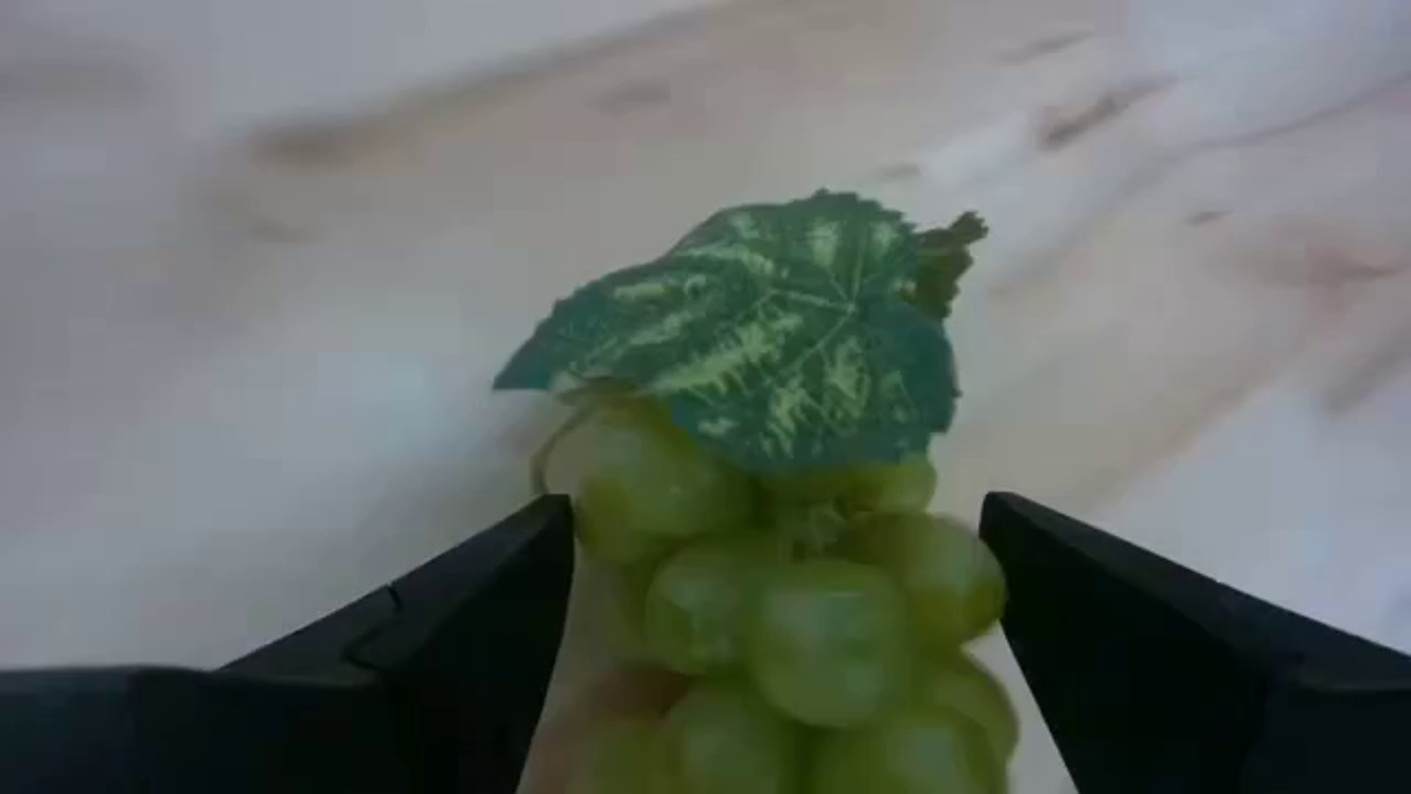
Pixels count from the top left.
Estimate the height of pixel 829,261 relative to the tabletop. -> 48 millimeters
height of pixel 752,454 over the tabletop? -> 50 millimeters
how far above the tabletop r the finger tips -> 25 millimeters
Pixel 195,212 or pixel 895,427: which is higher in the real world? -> pixel 895,427
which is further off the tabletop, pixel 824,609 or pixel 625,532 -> pixel 824,609
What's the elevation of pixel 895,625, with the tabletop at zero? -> 54 millimeters
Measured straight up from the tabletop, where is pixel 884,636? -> 54 millimeters
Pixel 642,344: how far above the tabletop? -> 38 millimeters
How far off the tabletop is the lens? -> 128 millimeters
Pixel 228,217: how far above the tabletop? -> 0 millimeters
